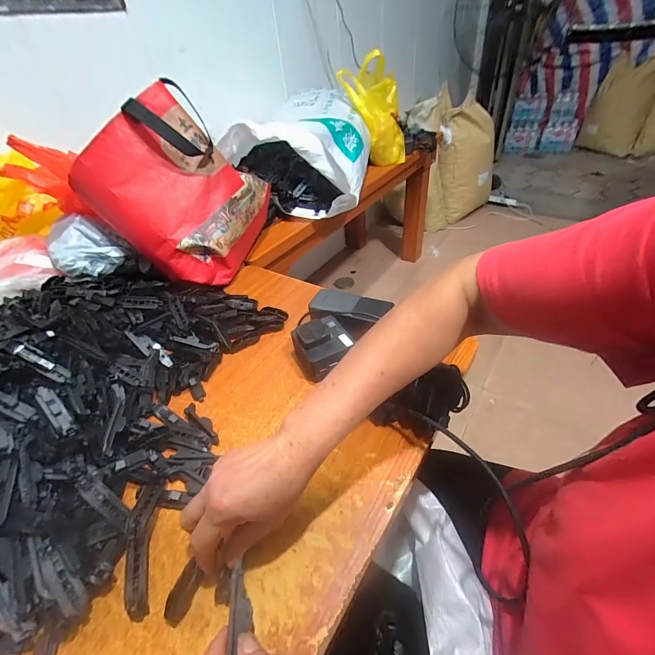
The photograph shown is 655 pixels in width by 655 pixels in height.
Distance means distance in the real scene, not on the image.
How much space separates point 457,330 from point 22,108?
5.334 feet

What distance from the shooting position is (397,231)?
2127mm

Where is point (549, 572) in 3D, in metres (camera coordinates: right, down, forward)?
(0.161, 0.177, 0.245)

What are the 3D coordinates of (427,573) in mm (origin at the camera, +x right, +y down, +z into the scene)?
(116, 286, 393)

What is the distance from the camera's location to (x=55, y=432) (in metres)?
0.388

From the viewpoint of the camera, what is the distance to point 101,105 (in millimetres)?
1221

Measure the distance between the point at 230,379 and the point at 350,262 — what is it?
1.464 metres

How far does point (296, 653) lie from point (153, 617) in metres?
0.133

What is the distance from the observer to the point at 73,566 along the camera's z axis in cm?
30.7

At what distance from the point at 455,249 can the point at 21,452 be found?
6.365ft

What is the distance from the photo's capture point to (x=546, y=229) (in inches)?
86.64

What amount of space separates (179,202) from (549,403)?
116.4cm

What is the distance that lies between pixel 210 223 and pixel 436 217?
1803 mm

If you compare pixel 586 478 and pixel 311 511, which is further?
pixel 311 511

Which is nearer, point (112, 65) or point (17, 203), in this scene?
point (17, 203)

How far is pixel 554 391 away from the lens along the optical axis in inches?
42.05

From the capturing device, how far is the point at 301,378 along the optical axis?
488mm

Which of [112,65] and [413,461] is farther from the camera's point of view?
[112,65]

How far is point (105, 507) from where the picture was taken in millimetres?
343

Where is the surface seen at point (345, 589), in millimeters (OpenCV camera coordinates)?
(16, 234, 302)

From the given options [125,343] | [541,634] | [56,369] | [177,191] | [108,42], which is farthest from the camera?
[108,42]

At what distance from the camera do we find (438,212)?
2099 mm

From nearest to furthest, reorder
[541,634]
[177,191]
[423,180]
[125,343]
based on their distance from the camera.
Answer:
[541,634] < [125,343] < [177,191] < [423,180]
